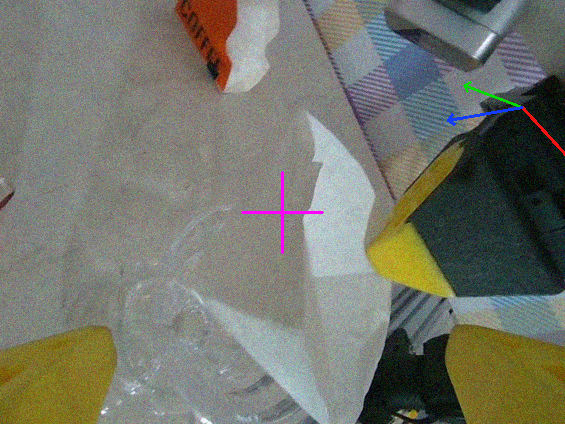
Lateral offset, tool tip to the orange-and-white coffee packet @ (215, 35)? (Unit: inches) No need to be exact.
left by 3 inches

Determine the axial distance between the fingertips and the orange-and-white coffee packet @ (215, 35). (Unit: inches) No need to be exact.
about 15 inches

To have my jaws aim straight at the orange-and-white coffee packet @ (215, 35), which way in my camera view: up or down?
up

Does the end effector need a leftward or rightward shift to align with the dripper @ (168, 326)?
left

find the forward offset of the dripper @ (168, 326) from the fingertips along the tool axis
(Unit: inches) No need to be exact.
about 6 inches

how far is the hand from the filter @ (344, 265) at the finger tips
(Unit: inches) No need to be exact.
about 3 inches

